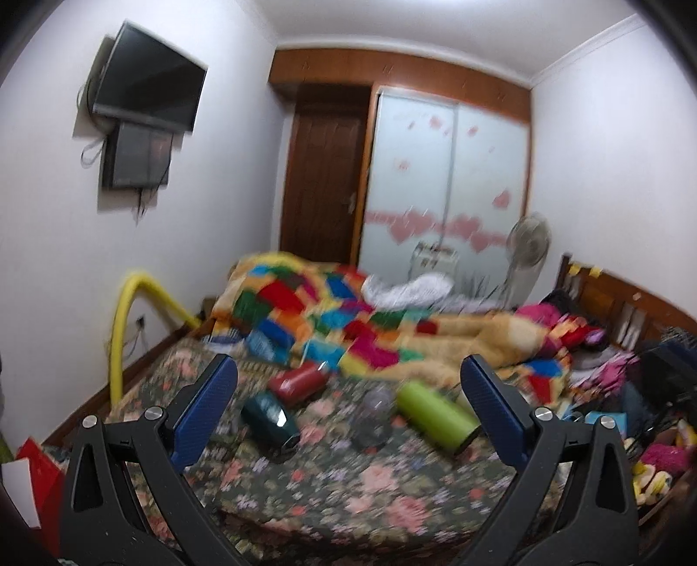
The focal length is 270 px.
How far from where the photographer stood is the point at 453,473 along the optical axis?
1.065 feet

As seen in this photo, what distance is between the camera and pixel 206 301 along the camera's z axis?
179.7 centimetres

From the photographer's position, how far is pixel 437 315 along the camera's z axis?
985mm

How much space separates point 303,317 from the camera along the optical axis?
35.24 inches

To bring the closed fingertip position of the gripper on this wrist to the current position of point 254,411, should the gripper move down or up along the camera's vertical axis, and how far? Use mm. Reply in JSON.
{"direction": "down", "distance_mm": 167}

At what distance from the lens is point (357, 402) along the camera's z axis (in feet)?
1.597

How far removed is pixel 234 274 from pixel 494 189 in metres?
2.217

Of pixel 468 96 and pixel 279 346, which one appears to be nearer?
pixel 279 346

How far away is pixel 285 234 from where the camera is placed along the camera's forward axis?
3030 mm

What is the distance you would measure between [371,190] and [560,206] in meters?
1.606

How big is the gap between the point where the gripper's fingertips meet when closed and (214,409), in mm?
70

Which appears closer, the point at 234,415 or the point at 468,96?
the point at 234,415

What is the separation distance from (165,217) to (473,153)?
2.414 m

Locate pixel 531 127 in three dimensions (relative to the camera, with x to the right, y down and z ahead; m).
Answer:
(1.776, -1.493, 1.839)

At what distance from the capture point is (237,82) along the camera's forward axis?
150.7 cm

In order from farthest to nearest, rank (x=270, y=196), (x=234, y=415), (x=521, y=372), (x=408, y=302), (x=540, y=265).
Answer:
(x=270, y=196), (x=540, y=265), (x=408, y=302), (x=521, y=372), (x=234, y=415)

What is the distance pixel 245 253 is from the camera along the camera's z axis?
2.410 metres

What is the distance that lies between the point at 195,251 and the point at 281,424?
5.277 feet

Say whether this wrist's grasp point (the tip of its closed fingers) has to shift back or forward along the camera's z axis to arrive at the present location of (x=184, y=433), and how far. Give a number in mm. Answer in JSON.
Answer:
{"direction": "back", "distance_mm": 66}

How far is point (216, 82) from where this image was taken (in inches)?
49.87

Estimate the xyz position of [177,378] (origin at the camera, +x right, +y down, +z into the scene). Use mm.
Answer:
(-393, 223, 489)

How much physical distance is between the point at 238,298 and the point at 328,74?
7.254ft

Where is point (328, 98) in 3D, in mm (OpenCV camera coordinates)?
(-222, -1937, 2376)

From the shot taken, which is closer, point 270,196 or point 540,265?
point 540,265

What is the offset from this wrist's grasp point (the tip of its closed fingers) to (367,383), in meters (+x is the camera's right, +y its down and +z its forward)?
(0.039, 0.185, 0.408)

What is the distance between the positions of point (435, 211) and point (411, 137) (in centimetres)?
69.8

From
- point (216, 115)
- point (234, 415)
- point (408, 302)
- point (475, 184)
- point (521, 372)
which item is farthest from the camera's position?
point (475, 184)
